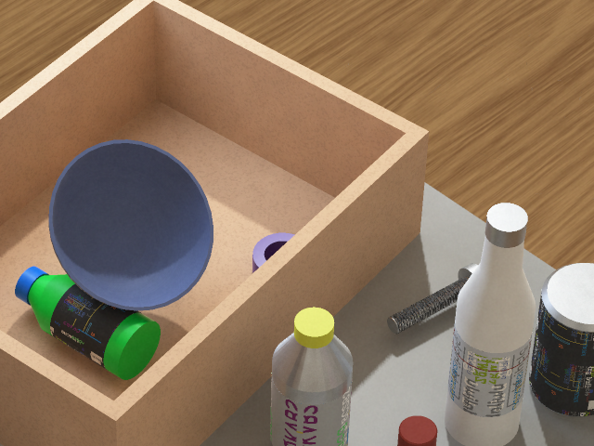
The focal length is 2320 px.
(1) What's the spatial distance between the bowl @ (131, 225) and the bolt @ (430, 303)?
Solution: ~0.26 meters
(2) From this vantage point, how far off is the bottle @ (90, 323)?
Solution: ~1.86 meters
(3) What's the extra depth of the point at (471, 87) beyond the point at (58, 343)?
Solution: ~1.40 meters
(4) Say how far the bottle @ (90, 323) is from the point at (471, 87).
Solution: ~1.53 meters
